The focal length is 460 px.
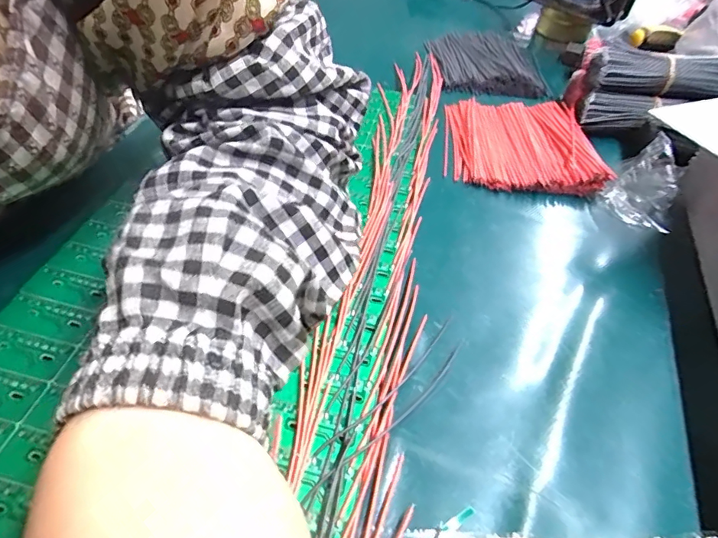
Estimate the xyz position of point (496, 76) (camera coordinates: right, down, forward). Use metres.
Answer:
(0.133, -0.188, 0.448)

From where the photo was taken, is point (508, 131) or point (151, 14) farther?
point (508, 131)

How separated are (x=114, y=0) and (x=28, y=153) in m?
0.08

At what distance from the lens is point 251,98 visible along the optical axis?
8.96 inches

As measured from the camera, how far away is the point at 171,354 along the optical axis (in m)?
0.14

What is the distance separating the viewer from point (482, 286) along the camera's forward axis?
0.28 metres

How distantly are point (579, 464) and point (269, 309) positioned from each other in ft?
0.50

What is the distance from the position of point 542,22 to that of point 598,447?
53.0 cm

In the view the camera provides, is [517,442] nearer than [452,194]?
Yes

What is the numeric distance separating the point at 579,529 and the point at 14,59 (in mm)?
293

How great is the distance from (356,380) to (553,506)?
0.10 m

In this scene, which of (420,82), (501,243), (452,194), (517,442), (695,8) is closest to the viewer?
(517,442)

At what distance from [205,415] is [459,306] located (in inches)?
6.51

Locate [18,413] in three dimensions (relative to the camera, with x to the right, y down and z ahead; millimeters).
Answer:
(-147, 62, 192)

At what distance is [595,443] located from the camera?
0.21 meters

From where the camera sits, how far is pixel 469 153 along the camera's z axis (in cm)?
36.5

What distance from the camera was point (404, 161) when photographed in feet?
1.14

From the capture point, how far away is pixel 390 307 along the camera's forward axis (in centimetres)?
25.2

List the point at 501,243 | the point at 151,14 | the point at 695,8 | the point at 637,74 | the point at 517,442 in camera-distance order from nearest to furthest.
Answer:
the point at 151,14
the point at 517,442
the point at 501,243
the point at 637,74
the point at 695,8

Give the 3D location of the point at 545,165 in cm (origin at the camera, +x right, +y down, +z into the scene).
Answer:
(14.1, -7.9, 35.4)

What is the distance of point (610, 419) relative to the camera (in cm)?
22.2

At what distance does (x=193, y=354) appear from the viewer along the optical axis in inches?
5.82

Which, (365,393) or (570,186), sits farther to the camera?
(570,186)
